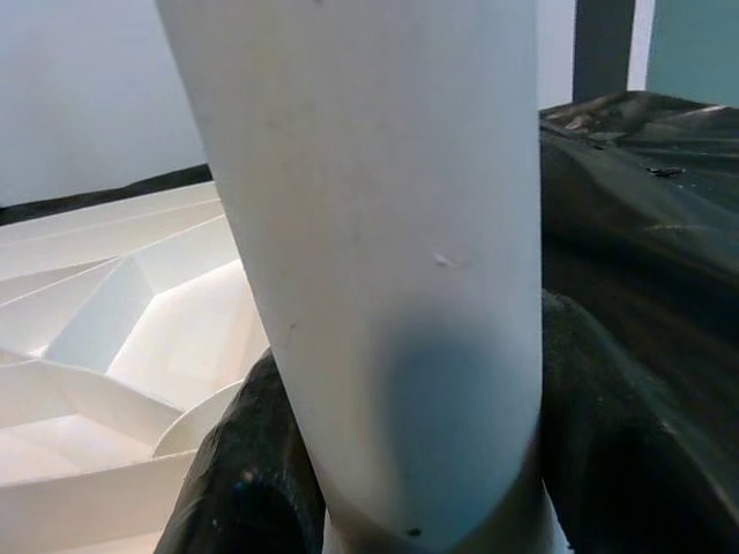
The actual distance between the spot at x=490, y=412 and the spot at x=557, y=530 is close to 28 millimetres.
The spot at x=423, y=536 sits 61 millimetres from the camera.
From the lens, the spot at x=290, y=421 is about 62 millimetres away.
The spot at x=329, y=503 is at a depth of 65 millimetres.
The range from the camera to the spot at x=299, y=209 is 49 millimetres.
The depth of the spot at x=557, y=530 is 68 millimetres.
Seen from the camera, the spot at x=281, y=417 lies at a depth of 62 millimetres.
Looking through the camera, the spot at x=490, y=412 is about 55 millimetres away.
